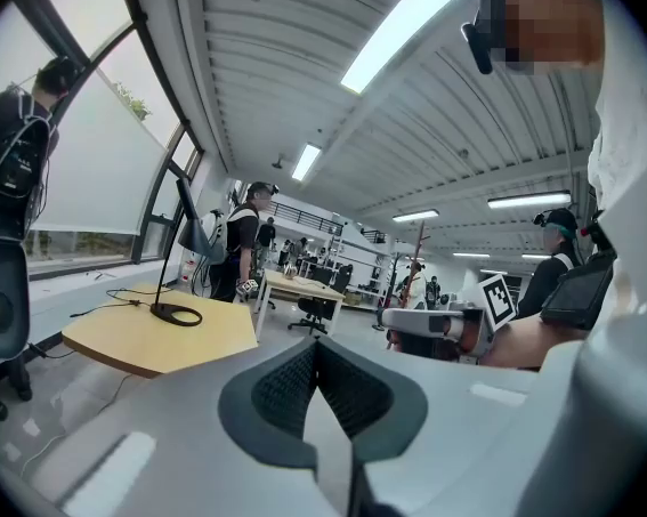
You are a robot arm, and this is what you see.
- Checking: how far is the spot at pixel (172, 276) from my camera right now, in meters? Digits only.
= 2.38
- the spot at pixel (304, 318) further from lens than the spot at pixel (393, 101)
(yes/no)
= Yes
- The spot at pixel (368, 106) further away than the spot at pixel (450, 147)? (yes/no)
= No
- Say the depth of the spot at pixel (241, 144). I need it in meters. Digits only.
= 2.74
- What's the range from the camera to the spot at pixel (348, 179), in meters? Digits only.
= 3.36
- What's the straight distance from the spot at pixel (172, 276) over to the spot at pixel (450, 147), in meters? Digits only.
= 4.61
